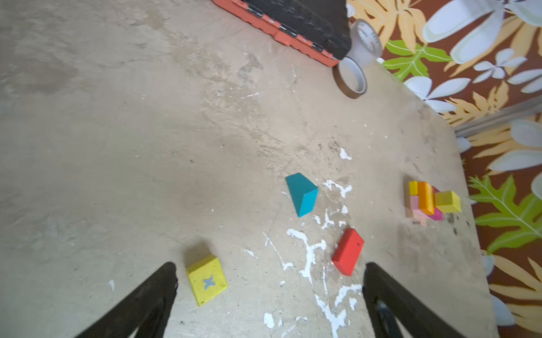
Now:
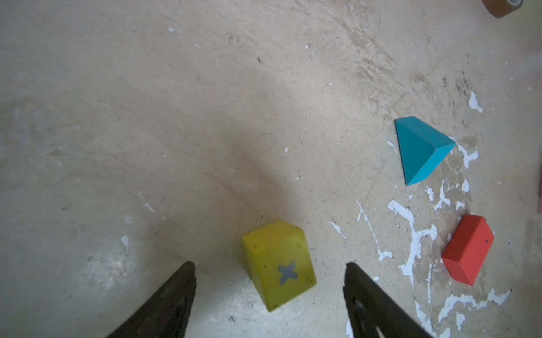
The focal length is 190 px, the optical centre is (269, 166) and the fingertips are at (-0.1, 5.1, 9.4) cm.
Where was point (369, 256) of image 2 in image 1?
[276, 267]
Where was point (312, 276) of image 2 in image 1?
[225, 282]
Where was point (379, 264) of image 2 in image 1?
[284, 272]
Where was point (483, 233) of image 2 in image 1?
[354, 239]
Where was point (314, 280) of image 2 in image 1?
[226, 284]
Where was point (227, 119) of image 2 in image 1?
[172, 199]
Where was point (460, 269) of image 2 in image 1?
[340, 266]
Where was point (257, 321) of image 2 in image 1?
[199, 322]
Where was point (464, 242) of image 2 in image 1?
[342, 247]
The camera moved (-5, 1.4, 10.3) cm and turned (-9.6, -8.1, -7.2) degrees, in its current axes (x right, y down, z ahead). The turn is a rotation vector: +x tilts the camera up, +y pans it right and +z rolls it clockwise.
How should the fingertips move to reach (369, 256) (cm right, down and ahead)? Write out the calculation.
Same point in image 1: (276, 267)
Lens distortion: small
Corrected for the turn = (276, 267) rotated by (9.6, 8.1, 7.2) degrees = (292, 232)
Disparity in x = 292 - 369 = -77 px
Pixels from centre = 292 - 269 = 23 px
Depth = (focal length · move right - pixels from centre · move ahead) / disparity = (190 · (-5) - 23 · 10.3) / (-77) = (-950 - 236.9) / (-77) = -1186.9 / (-77) = 15.4 cm
Right of the camera ≈ 8.1 cm
Down from the camera ≈ 6.8 cm
Offset = (right, down, depth) - fingertips = (8.1, 6.8, 15.4) - (-0.1, 5.1, 9.4) = (8.2, 1.7, 6.0) cm
Between the fingers? no
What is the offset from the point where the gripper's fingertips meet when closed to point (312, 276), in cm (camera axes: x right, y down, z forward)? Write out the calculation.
Same point in image 1: (225, 282)
Lens distortion: small
Corrected for the turn = (225, 282) rotated by (9.6, 8.1, 7.2) degrees = (244, 236)
Disparity in x = 244 - 312 = -68 px
Pixels from centre = 244 - 269 = -25 px
Depth = (focal length · move right - pixels from centre · move ahead) / disparity = (190 · (-5) - (-25) · 10.3) / (-68) = (-950 - (-257.5)) / (-68) = -692.5 / (-68) = 10.2 cm
Right of the camera ≈ 2.3 cm
Down from the camera ≈ 5.5 cm
Offset = (right, down, depth) - fingertips = (2.3, 5.5, 10.2) - (-0.1, 5.1, 9.4) = (2.4, 0.4, 0.8) cm
Between the fingers? maybe
